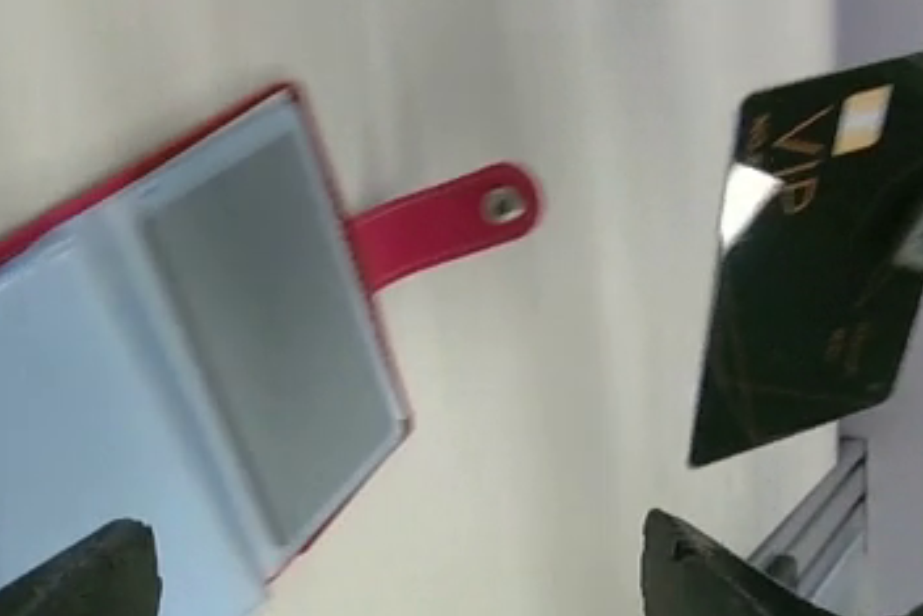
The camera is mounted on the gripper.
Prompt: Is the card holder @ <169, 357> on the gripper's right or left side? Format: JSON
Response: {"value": "left"}

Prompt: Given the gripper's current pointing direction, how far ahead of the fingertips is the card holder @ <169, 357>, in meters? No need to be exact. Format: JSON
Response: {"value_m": 0.07}

